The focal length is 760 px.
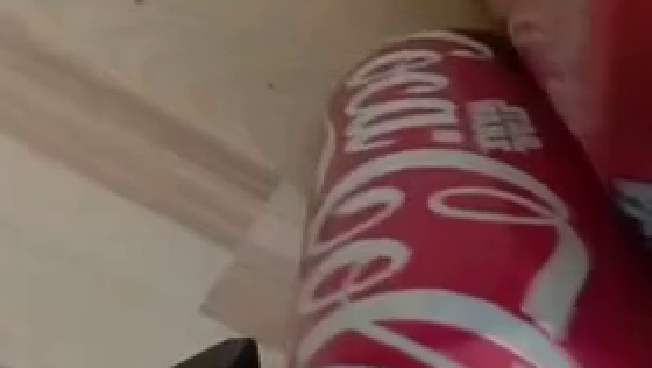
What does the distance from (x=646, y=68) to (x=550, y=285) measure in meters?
0.025

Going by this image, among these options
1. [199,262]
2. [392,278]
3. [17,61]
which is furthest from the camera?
[199,262]

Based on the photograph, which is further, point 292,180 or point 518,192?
point 292,180

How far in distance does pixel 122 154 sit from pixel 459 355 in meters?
0.156

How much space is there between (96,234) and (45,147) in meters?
0.028

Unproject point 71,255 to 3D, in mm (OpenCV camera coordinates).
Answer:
(-70, 21, 231)

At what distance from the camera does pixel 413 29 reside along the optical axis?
7.63 inches

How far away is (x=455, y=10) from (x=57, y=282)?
138 mm

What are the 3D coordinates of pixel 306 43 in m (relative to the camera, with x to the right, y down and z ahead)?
(-0.004, -0.035, 0.197)

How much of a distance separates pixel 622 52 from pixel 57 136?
0.561ft

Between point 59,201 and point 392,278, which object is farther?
point 59,201

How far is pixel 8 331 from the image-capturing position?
0.803 ft

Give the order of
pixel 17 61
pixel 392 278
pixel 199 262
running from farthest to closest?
1. pixel 199 262
2. pixel 17 61
3. pixel 392 278

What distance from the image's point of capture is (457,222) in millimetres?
90

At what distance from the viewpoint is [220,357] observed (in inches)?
3.72

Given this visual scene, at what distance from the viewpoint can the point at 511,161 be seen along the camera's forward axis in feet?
0.324

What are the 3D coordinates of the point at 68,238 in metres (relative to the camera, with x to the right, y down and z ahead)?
(-0.070, 0.016, 0.228)

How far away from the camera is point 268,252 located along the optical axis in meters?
0.230

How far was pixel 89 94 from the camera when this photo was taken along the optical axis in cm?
20.7

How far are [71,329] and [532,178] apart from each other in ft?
0.608

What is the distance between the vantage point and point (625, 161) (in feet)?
0.249

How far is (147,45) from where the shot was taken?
0.200 metres
